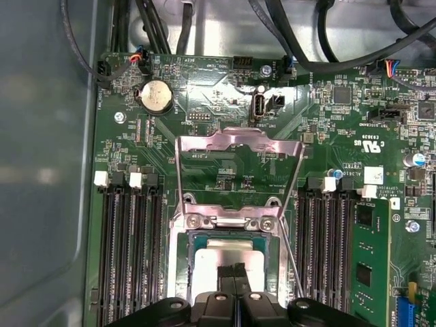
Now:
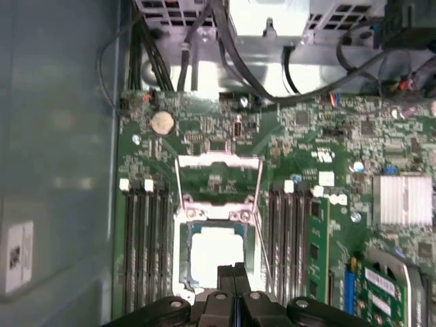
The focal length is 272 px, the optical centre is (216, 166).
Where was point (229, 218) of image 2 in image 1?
[245, 226]
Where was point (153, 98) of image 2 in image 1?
[144, 60]
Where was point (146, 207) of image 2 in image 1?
[131, 210]
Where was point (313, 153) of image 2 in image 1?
[356, 141]
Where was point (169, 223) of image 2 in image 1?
[163, 232]
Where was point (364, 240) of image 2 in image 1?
[422, 258]
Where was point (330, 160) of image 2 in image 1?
[378, 151]
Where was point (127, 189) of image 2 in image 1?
[104, 184]
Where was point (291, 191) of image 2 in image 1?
[333, 190]
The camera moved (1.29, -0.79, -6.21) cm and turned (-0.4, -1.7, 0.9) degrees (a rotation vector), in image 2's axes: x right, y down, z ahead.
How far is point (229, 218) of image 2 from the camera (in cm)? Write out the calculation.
Match in image 1: (245, 226)
Lens distortion: small
Corrected for the turn = (245, 226) rotated by (0.4, 1.7, -0.9) degrees = (254, 224)
Parallax in x = 254 - 229 = 25 px
Pixels from centre = 254 - 216 = 38 px
Depth = (focal length * move right - pixels from centre * move ahead) / parallax = (272 * 1.29 - 38 * (-6.21)) / 25 = (350.88 - (-235.98)) / 25 = 586.86 / 25 = 23.5 cm
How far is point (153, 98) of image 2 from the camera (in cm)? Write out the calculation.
Match in image 1: (144, 60)
Lens distortion: small
Corrected for the turn = (144, 60) rotated by (0.4, 1.7, -0.9) degrees = (151, 60)
Parallax in y = 60 - 98 = -38 px
Pixels from centre = 60 - 166 = -106 px
Depth = (focal length * move down - pixels from centre * move ahead) / parallax = (272 * (-0.79) - (-106) * (-6.21)) / (-38) = (-214.88 - 658.26) / (-38) = -873.14 / (-38) = 23.0 cm
